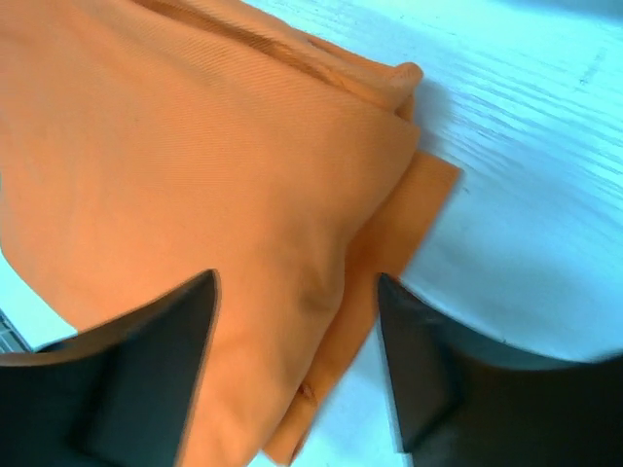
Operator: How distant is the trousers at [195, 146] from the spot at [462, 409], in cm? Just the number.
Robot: 17.2
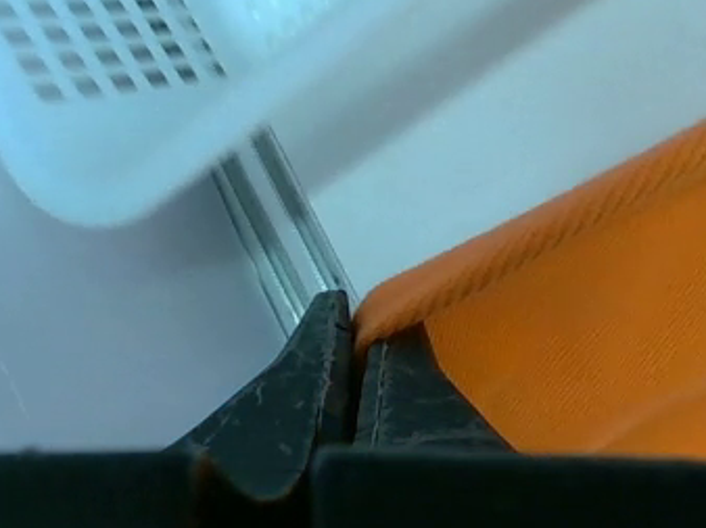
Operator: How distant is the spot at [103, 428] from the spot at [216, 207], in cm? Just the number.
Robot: 12.0
